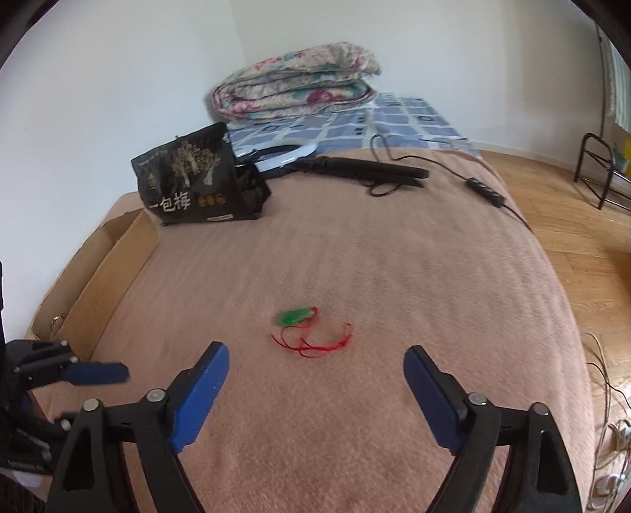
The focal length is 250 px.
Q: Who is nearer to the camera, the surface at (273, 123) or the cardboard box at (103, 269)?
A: The cardboard box at (103, 269) is closer.
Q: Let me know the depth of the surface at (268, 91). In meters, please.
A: About 0.933 m.
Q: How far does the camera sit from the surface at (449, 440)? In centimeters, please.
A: Maybe 5.6 cm.
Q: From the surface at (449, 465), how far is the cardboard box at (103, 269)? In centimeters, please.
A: Roughly 40.4 cm in a straight line.
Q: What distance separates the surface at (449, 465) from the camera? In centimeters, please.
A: That's 10.0 cm.
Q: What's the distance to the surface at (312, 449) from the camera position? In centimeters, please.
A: I'd estimate 12.9 cm.
